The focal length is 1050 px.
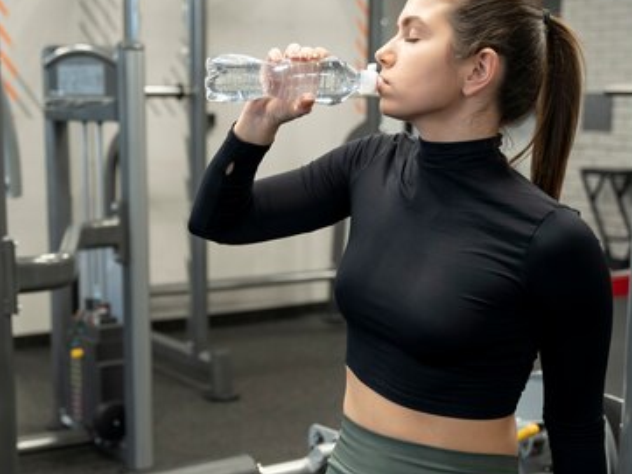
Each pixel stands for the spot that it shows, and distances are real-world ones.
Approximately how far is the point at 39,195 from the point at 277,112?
411cm

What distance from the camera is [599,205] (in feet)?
24.7

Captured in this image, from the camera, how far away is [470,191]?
1305mm

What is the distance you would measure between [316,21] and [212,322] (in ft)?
5.97

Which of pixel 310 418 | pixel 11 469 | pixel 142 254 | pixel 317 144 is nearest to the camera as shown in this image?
pixel 11 469

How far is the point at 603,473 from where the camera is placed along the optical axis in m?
1.31

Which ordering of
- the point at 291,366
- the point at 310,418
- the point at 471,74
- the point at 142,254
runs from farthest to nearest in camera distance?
1. the point at 291,366
2. the point at 310,418
3. the point at 142,254
4. the point at 471,74

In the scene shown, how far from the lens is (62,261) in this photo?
2984 millimetres

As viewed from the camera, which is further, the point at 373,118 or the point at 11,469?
the point at 373,118

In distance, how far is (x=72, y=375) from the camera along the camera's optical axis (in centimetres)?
379

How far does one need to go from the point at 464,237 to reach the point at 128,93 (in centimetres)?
227

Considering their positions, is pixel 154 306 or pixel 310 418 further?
pixel 154 306

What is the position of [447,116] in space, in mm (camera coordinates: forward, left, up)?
(1314, -160, 148)

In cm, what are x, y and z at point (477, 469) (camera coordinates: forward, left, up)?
(126, -19, -28)

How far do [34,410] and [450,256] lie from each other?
333cm

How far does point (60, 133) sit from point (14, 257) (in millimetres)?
1198

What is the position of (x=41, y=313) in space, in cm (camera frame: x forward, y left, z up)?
(534, 141, -40)

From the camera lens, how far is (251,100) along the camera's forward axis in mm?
1371

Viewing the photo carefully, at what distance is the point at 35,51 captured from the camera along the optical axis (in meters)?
5.18

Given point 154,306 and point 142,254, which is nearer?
point 142,254

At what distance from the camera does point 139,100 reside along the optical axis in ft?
11.1

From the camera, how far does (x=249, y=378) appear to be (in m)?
4.83
